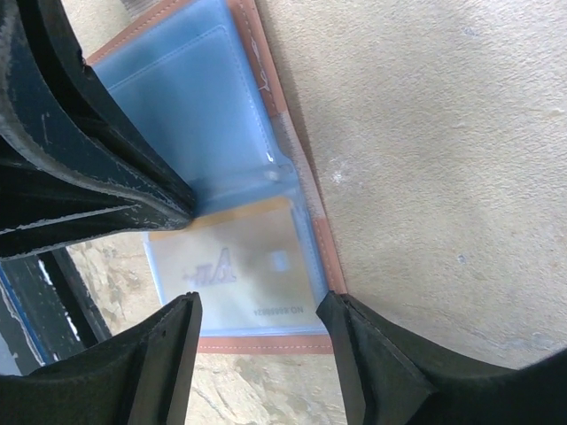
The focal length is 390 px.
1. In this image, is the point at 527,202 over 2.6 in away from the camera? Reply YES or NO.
YES
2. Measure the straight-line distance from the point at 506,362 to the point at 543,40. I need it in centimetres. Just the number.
10.4
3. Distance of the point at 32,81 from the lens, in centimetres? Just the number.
8.2
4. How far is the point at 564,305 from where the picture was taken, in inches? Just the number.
4.8
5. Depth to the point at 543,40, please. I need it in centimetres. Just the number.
10.9
